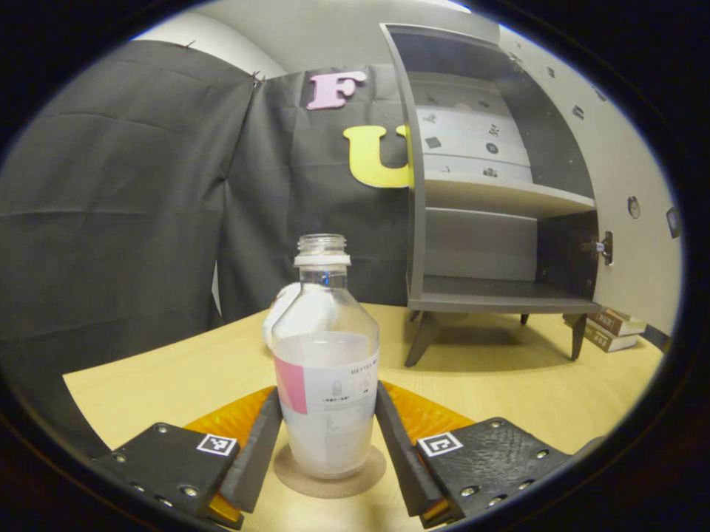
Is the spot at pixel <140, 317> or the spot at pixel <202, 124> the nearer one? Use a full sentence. In the depth comparison of the spot at pixel <140, 317> and the spot at pixel <202, 124>, the closer one is the spot at pixel <140, 317>.
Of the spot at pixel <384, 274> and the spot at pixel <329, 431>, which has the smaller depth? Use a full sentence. Between the spot at pixel <384, 274> and the spot at pixel <329, 431>, the one that comes first in depth is the spot at pixel <329, 431>.
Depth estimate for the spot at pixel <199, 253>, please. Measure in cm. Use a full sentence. The photo places the spot at pixel <199, 253> at a depth of 74.3 centimeters.
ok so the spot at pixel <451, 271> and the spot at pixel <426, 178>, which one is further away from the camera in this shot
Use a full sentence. Of the spot at pixel <451, 271> and the spot at pixel <426, 178>, the more distant from the viewpoint is the spot at pixel <451, 271>.
